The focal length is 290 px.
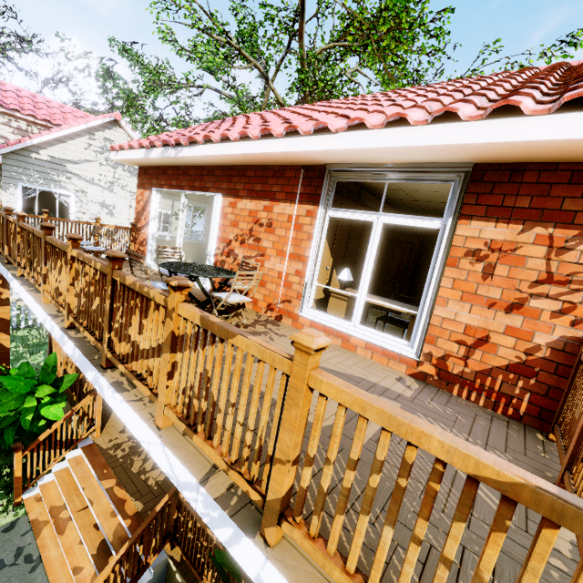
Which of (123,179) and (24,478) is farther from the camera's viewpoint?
(123,179)

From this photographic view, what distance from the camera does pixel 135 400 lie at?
237 centimetres

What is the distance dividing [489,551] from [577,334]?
2.97 meters

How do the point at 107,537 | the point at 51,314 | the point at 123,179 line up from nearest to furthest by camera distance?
the point at 51,314
the point at 107,537
the point at 123,179

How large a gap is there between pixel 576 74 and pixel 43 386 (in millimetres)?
9315

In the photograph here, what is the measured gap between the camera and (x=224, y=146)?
509cm

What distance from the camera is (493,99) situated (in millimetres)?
3416

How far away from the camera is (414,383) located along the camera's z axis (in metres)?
3.66

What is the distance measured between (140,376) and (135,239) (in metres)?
7.52

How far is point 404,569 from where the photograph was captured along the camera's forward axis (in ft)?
3.51

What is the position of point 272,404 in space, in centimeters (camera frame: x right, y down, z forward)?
(-17, 103, 267)

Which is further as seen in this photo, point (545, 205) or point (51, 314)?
point (51, 314)

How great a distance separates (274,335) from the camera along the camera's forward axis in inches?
176

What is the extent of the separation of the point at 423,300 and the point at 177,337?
3.06 meters

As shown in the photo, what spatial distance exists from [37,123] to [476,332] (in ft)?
58.7

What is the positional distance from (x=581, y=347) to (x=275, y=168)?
476 cm

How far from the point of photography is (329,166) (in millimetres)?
4496

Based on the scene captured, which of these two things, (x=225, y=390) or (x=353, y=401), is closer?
(x=353, y=401)

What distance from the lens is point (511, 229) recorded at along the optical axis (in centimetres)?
316

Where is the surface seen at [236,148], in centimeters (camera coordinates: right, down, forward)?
(-93, -241, 491)

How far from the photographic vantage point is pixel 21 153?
12180mm

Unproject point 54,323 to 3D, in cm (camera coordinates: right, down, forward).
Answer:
(-287, 39, 353)

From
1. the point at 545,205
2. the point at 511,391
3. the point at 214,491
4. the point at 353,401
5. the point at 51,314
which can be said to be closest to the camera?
the point at 353,401
